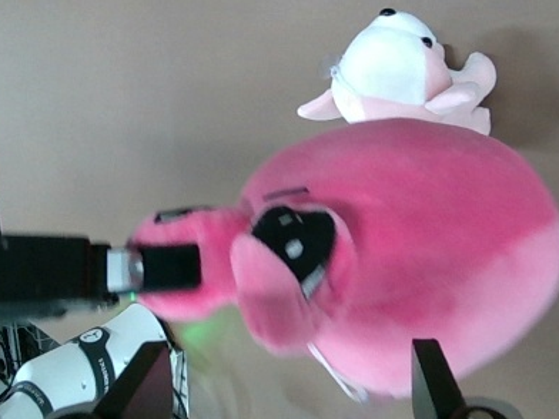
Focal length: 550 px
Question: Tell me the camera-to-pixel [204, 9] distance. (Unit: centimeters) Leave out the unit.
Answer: 80.3

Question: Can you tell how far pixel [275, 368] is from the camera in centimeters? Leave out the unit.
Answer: 90.4

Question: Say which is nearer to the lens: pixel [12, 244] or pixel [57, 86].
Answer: pixel [12, 244]

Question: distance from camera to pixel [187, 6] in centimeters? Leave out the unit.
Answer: 82.6

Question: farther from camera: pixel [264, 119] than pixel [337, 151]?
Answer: Yep

